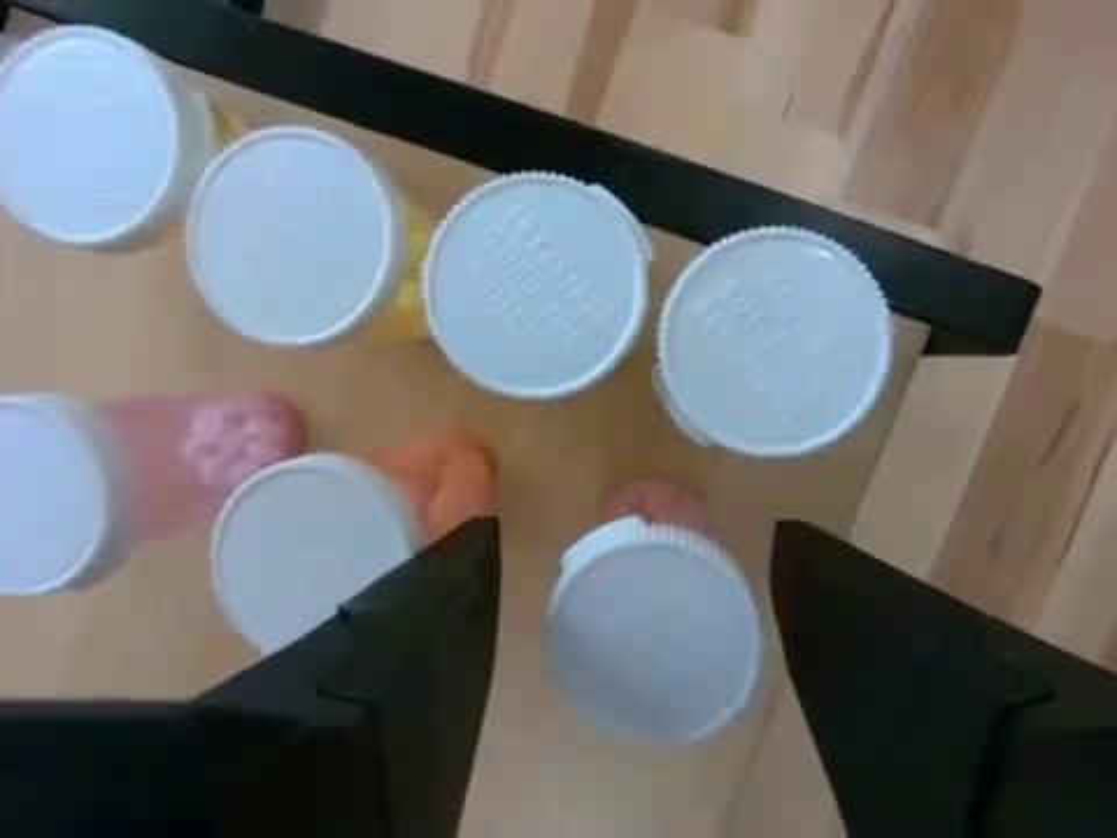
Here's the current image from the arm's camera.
Prompt: Suppose the robot spins its wrist half a turn around the camera's viewing axis. Would the white cap at (538, 257) then appear left or right of the pink bottle at (68, 478)?
Response: left

Prompt: Imagine showing someone this image flipped left-to-right; which object would they see farther left, the white cap at (538, 257) or the pink bottle at (68, 478)?
Response: the white cap

